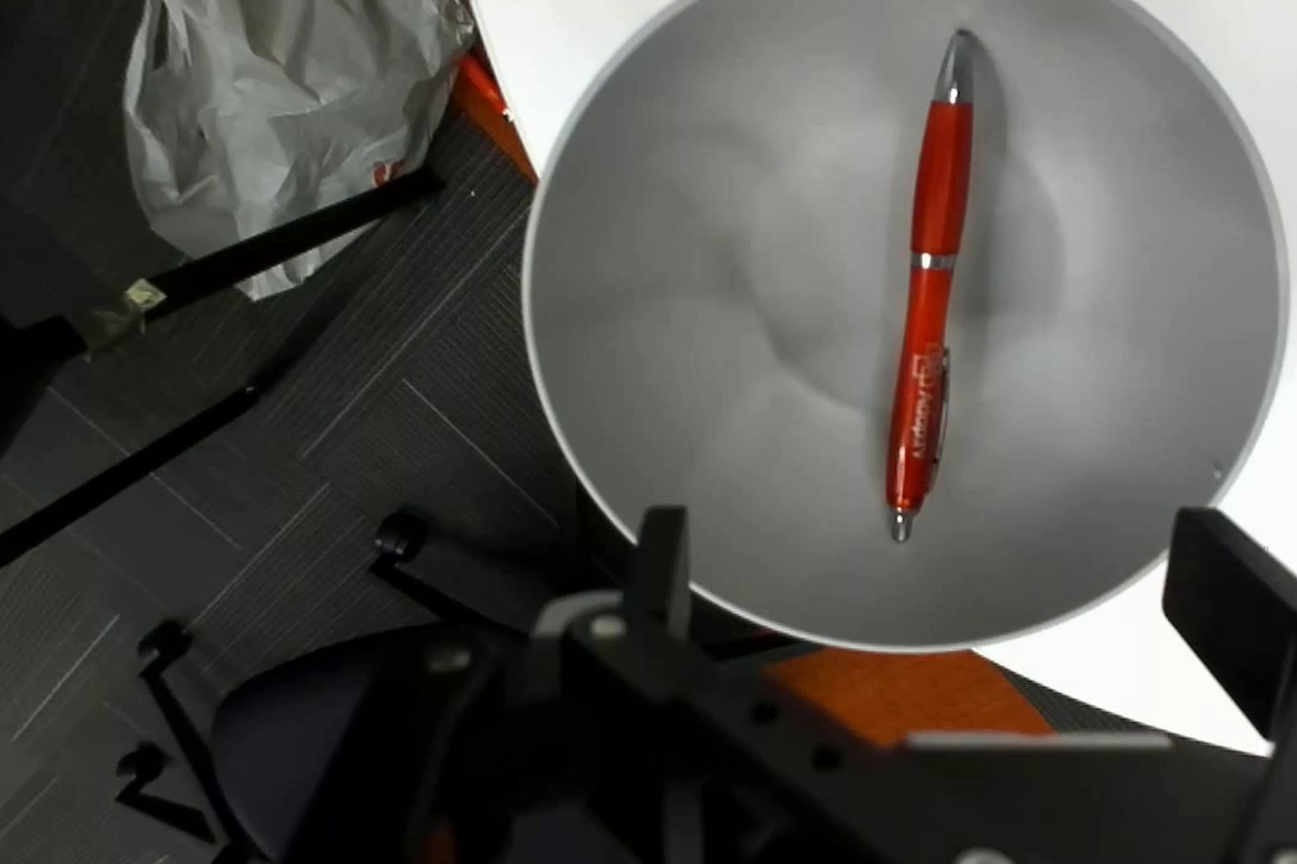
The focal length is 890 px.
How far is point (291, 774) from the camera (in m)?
0.972
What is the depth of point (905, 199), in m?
0.252
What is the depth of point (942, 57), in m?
0.223
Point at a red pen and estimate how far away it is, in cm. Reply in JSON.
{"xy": [926, 305], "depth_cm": 24.9}
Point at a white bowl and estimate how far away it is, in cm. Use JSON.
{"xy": [701, 365], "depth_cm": 27.0}
